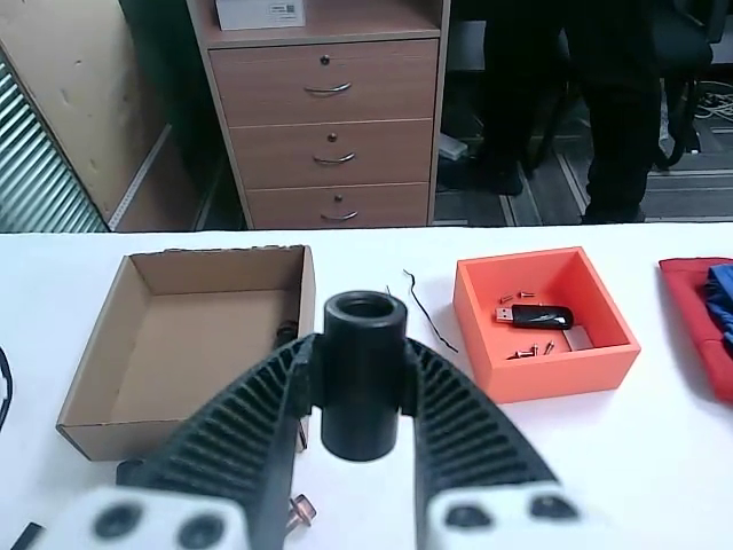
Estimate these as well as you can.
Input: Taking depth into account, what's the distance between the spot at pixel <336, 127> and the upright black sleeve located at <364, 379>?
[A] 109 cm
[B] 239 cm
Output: [A]
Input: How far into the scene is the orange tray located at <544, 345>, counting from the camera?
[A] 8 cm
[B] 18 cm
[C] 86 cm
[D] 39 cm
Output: [D]
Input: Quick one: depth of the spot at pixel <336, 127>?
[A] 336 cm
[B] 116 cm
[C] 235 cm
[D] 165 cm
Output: [B]
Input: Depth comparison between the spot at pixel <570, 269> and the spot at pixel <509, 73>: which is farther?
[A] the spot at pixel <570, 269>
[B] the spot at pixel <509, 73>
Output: [B]
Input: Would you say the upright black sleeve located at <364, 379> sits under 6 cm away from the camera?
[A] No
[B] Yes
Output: [A]
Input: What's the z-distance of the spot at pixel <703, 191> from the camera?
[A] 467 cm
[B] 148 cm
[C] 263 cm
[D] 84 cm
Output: [B]
